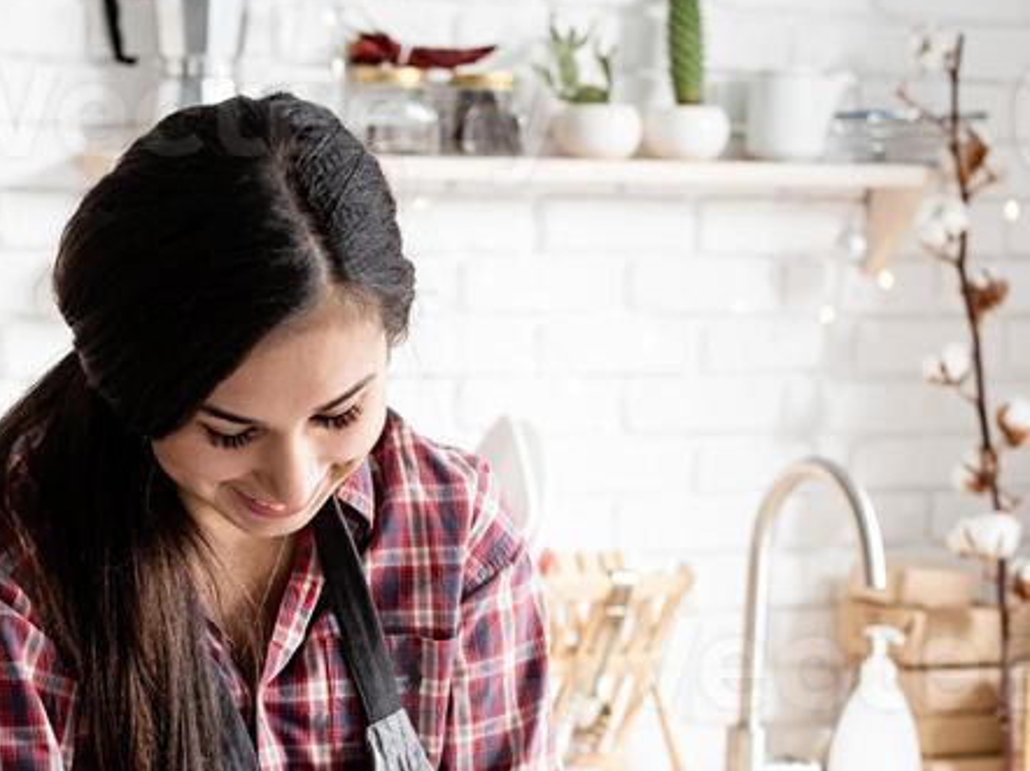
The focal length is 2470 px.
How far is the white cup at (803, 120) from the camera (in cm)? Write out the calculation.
Endpoints: (743, 99), (845, 99)
Real span ~ 13.4 cm
Span in pixels = 845 - 743 = 102 px
Distance = focal length * real span / span in pixels = 2470 * 13.4 / 102 = 324.5 cm
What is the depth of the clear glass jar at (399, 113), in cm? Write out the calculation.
Endpoints: (344, 113), (440, 113)
Real span ~ 11.9 cm
Span in pixels = 440 - 344 = 96 px
Distance = focal length * real span / span in pixels = 2470 * 11.9 / 96 = 306.2 cm
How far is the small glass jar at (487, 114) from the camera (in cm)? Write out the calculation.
Endpoints: (490, 70), (490, 157)
Real span ~ 11.1 cm
Span in pixels = 157 - 70 = 87 px
Distance = focal length * real span / span in pixels = 2470 * 11.1 / 87 = 315.1 cm
